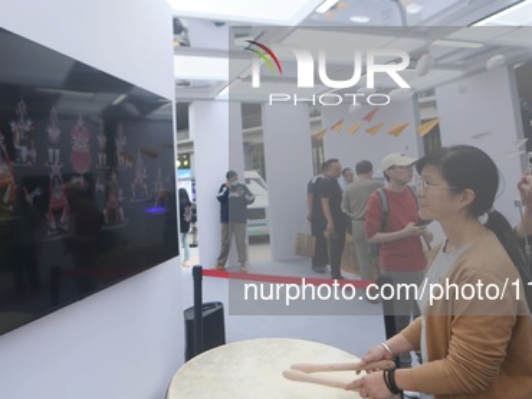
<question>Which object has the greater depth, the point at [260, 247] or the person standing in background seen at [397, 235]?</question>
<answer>The point at [260, 247].</answer>
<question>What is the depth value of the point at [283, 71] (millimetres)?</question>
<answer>3151 mm.</answer>
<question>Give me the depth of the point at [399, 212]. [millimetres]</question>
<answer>2876 mm.</answer>
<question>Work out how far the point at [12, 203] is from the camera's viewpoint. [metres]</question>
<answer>2.702 m.</answer>
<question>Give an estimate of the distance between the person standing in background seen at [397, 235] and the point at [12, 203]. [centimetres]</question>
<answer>257.3 cm.</answer>
